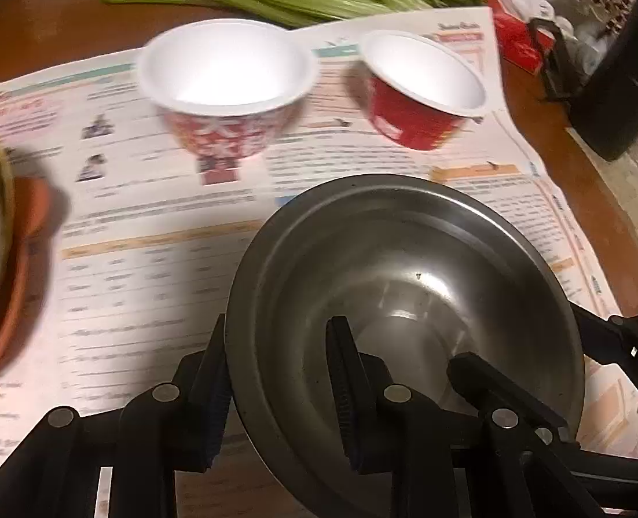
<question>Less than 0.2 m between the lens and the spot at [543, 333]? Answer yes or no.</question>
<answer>Yes</answer>
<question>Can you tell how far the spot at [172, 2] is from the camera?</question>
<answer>30.4 cm, roughly.</answer>
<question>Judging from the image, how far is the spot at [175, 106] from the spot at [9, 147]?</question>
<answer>Roughly 15.7 cm in a straight line.</answer>
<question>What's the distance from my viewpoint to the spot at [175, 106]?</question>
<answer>15.3 cm, roughly.</answer>
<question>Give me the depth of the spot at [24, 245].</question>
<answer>Looks like 12.7 cm.</answer>
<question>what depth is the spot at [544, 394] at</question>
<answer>Roughly 12.5 cm.</answer>
